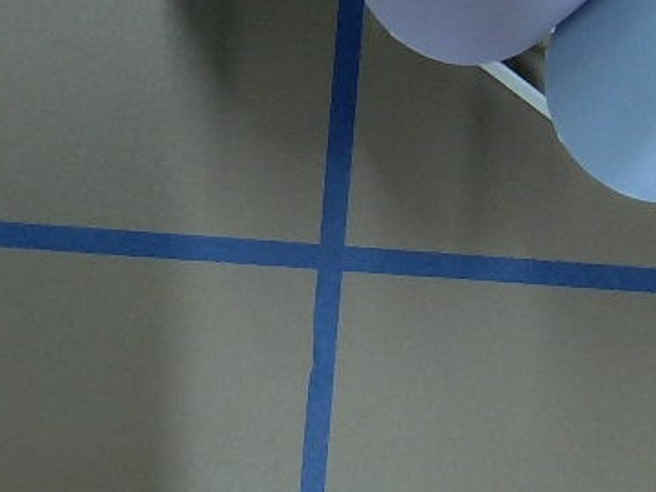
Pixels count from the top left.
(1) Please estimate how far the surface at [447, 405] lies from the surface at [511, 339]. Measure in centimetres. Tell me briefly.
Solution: Looks like 3.7 centimetres.
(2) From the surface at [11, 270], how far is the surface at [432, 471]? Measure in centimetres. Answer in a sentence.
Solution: I get 18.6 centimetres.
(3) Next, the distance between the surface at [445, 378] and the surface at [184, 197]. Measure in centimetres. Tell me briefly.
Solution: Around 12.6 centimetres.
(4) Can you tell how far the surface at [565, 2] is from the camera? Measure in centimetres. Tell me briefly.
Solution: Maybe 24.2 centimetres.
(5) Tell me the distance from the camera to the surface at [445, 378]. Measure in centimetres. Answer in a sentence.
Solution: The camera is 33.7 centimetres from the surface at [445, 378].
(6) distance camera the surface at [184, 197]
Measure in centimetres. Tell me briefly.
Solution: Maybe 33.3 centimetres.
